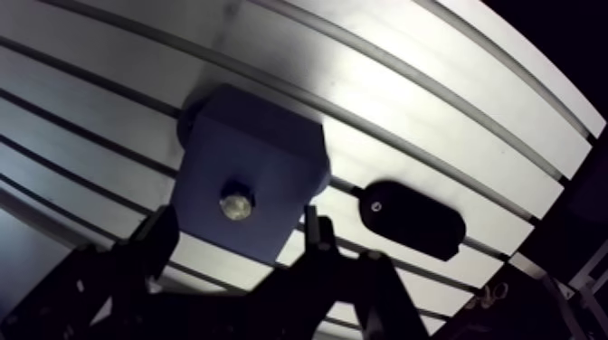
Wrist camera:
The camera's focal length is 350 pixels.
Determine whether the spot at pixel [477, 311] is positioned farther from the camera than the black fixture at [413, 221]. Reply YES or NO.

YES

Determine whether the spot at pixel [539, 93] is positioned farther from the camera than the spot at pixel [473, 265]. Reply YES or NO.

NO

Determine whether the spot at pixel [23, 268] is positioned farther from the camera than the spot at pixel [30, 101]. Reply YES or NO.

YES

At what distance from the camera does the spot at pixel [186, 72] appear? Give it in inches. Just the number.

8.9

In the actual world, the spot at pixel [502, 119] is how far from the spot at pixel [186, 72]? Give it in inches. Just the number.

9.5

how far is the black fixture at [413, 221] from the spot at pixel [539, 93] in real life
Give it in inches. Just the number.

6.0

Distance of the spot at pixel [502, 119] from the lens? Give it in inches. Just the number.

9.3

